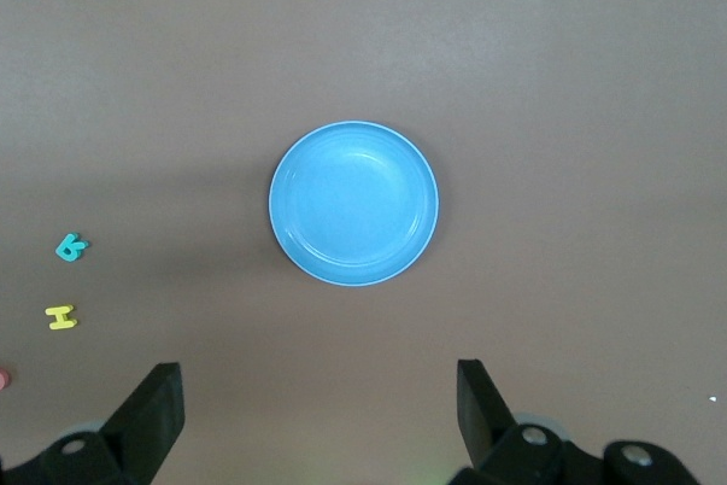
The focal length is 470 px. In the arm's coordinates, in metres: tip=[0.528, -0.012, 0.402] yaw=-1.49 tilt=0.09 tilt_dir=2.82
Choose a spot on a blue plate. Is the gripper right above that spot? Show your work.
Blue plate: pixel (355, 205)
Going straight down, the gripper lands at: (351, 180)
Error right in the image ≈ 0.004 m
Error up in the image ≈ -0.030 m
Image right, in the arm's axes = (cos(yaw), sin(yaw)) = (cos(-1.49), sin(-1.49)) = (0.081, -0.997)
Image up, in the arm's axes = (-sin(yaw), cos(yaw)) = (0.997, 0.081)
Move = error right * image right + error up * image up = 0.004 * (0.081, -0.997) + (-0.030) * (0.997, 0.081) = (-0.030, -0.006) m
Goal = tip + move = (0.528, -0.012) + (-0.030, -0.006) = (0.498, -0.018) m
Length of the move = sqrt((-0.030)^2 + (-0.006)^2) = 0.031 m
Lined up (within 0.02 m)? 0.031 >= 0.02, so no
